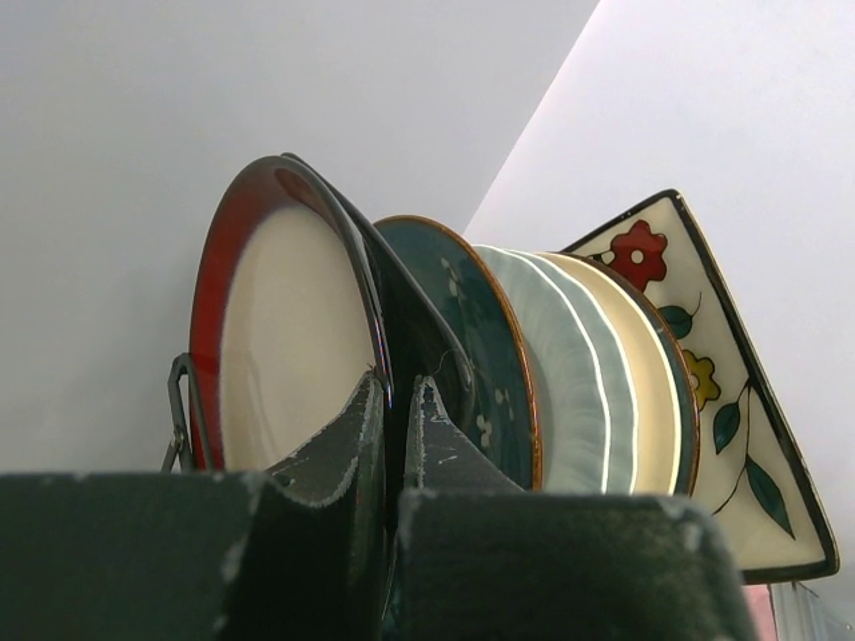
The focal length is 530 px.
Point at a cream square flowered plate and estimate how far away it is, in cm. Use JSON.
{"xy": [758, 490], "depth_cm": 26.0}
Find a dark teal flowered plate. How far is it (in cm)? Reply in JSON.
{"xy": [456, 279], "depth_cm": 22.3}
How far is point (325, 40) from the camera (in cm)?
33.7
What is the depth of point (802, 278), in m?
0.681
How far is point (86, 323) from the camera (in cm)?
31.4
